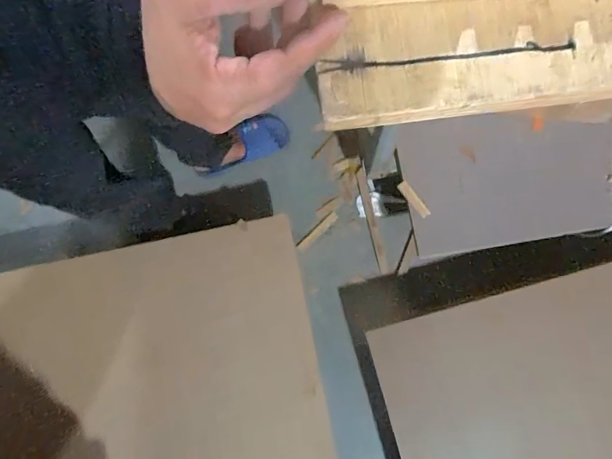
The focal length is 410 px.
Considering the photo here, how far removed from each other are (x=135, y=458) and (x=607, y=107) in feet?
4.063

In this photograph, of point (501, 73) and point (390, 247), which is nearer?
point (501, 73)

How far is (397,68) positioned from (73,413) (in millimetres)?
909

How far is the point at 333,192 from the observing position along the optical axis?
1050mm

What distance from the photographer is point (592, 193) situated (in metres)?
0.874

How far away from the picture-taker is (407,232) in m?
0.994

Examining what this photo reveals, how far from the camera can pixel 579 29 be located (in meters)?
0.218

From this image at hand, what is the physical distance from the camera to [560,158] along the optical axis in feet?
2.939

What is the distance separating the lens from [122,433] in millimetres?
858

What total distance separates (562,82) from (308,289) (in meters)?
0.843

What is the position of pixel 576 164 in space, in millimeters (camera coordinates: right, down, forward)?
(602, -145, 885)

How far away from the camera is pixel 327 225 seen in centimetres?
104.2

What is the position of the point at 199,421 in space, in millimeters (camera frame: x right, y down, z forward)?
(-241, 436, 935)

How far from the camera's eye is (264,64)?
207mm

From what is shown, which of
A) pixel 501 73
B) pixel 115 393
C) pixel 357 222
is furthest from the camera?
pixel 357 222

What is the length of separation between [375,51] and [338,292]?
0.824 m

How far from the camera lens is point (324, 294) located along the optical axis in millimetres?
1007

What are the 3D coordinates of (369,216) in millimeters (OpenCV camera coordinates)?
(163, -33, 1027)

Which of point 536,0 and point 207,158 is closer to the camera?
point 536,0

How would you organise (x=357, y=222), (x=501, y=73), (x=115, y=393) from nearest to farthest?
(x=501, y=73) < (x=115, y=393) < (x=357, y=222)

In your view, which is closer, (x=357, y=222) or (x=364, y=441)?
(x=364, y=441)

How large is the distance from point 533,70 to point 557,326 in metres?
1.182

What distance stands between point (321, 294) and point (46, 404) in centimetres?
59.9
